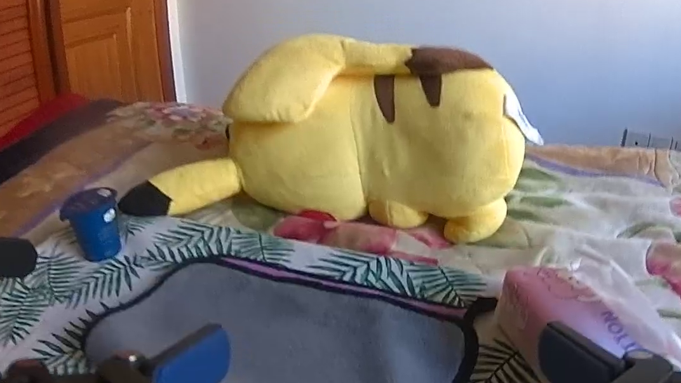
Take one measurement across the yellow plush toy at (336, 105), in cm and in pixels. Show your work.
Actual size ~ 21.5 cm
Edges: (327, 213), (342, 38)
Size in the image = sqrt((342 - 327)**2 + (213 - 38)**2) = 176 px
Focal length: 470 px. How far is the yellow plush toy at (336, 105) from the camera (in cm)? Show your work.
Distance = focal length * actual size / size in the image = 470 * 21.5 / 176 = 57.4 cm
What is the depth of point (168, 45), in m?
1.670
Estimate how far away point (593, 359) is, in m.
0.096
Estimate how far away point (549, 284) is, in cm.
34.2
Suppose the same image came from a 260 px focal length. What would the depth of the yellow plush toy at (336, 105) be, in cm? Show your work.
Distance = focal length * actual size / size in the image = 260 * 21.5 / 176 = 31.8 cm
